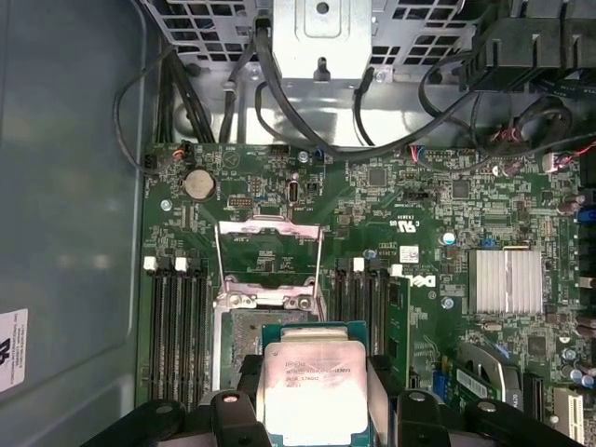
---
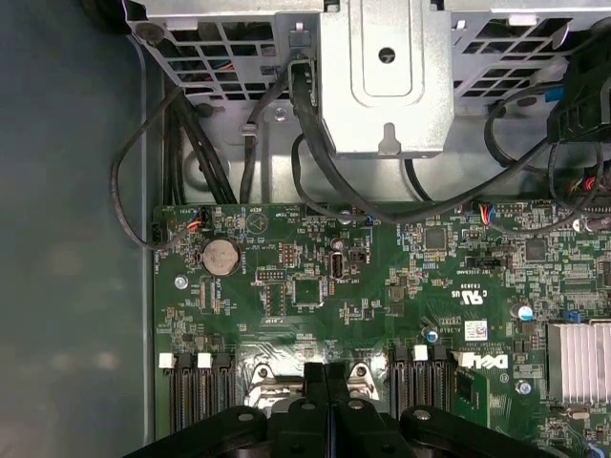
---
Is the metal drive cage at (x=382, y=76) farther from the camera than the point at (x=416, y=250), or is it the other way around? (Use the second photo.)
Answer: point at (x=416, y=250)
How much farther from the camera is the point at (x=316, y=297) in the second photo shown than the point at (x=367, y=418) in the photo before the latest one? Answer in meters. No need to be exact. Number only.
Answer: 0.06
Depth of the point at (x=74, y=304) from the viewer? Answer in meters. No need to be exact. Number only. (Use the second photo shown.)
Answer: 0.15
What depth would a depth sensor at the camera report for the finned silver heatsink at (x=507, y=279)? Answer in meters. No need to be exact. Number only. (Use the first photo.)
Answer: 0.24
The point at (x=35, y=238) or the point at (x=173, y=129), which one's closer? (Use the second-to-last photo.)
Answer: point at (x=35, y=238)
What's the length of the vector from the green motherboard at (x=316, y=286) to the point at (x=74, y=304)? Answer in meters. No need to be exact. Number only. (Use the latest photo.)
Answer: 0.12
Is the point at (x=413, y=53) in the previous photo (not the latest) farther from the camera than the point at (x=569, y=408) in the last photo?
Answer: Yes
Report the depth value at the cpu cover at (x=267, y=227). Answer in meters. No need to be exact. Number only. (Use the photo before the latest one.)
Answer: 0.25
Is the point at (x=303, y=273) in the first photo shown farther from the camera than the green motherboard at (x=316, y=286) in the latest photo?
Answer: Yes
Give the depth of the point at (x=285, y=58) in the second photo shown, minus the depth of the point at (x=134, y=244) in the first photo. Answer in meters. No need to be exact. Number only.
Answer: -0.08
